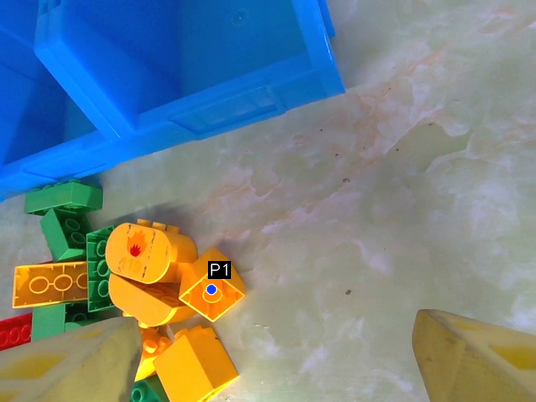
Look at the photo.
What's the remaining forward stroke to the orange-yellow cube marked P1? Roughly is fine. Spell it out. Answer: Ten centimetres
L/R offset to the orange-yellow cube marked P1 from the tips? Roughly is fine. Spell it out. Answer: Left by four centimetres
